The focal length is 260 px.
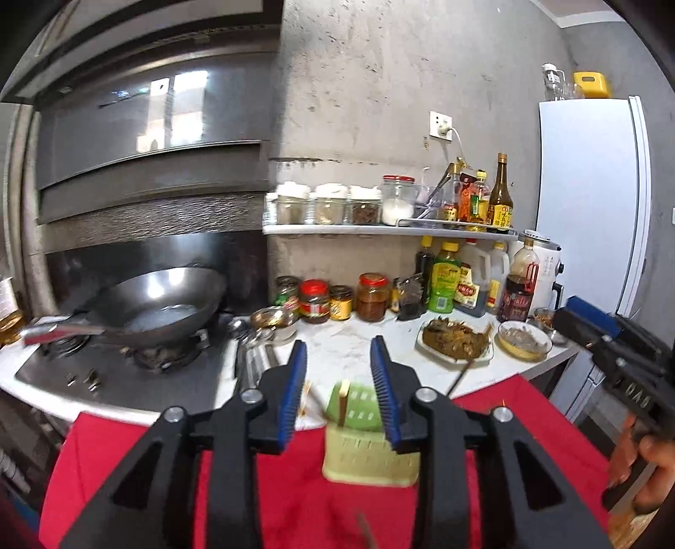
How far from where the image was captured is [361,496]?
27.0cm

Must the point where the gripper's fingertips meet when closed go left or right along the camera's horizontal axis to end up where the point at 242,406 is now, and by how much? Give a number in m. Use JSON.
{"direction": "left", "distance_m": 0.030}

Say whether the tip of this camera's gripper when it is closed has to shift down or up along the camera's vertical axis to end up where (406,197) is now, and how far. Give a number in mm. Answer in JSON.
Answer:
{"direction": "up", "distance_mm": 266}

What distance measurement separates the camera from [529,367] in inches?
20.76

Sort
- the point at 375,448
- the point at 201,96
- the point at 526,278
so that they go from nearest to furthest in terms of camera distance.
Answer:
the point at 375,448, the point at 201,96, the point at 526,278

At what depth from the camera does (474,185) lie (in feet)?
2.275

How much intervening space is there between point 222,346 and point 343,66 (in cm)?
83.8

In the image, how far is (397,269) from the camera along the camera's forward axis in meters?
0.817

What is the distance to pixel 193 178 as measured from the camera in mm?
565

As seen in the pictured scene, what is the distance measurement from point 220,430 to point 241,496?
0.024m

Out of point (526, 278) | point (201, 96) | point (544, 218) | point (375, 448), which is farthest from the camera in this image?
point (544, 218)

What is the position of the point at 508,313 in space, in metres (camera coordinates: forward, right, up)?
(0.726, 0.571, -0.095)

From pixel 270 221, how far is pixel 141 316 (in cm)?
43.1

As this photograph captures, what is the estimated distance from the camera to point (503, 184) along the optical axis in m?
0.679

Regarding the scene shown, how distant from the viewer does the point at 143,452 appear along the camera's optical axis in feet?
0.153

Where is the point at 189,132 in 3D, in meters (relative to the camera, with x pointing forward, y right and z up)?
(0.498, -0.373, 0.385)

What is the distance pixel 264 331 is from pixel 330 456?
39.4 centimetres

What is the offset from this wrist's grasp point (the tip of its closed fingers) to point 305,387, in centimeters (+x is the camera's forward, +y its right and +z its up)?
(36.7, -6.3, -17.3)

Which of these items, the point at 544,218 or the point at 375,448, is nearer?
the point at 375,448

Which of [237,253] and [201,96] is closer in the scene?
[201,96]

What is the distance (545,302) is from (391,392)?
3.275 feet

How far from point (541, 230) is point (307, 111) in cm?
102.4

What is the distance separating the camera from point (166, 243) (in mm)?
631

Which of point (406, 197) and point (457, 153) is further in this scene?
point (457, 153)

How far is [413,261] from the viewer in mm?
818

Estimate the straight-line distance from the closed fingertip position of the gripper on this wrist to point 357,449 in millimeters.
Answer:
211

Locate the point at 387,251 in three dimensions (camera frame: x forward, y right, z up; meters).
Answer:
(0.789, 0.158, 0.103)
